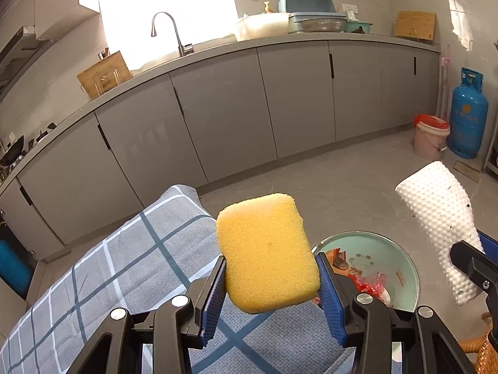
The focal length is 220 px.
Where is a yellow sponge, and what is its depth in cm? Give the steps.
Pixel: (267, 252)
Edges: (226, 263), (308, 243)
Size in pixels = √((308 - 226)² + (263 - 243)²) = 84 px
True size ≈ 4.5 cm
Depth = focal length × true size / size in pixels = 220 × 4.5 / 84 = 11.8 cm
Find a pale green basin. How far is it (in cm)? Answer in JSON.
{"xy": [409, 266], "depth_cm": 32.4}
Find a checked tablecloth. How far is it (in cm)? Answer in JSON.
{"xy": [139, 256], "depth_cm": 30.9}
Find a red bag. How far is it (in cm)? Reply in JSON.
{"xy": [424, 120], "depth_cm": 106.5}
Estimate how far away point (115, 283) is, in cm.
26.8
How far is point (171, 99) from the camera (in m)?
0.84
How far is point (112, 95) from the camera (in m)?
0.71
